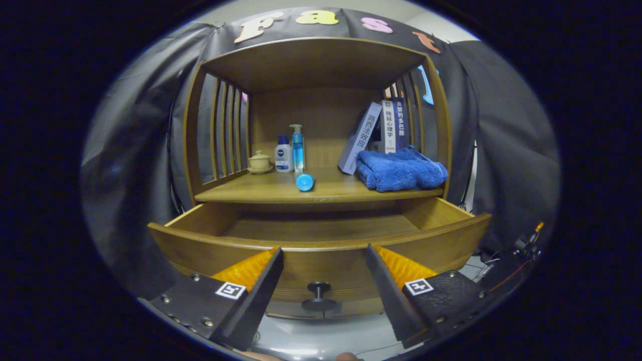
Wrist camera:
**I want the one farther from the camera, pixel [398, 104] or the small blue bottle seen at [304, 181].**
Pixel [398, 104].

**does the small lidded cup seen at [259, 161] exceed 80 cm in distance from the camera
Answer yes or no.**
No.

**Between the countertop seen at [261, 190] and the folded blue towel seen at [400, 169], which is nearer the lens?**
The folded blue towel.

**Which would the camera see as farther away: pixel [260, 163] or pixel [408, 275]?**
Pixel [260, 163].

**Distance of pixel [301, 123] from the lens?**
Approx. 58 cm.

**The small blue bottle seen at [304, 181] is how far from the folded blue towel seen at [400, 169]?**
Approx. 18 cm.

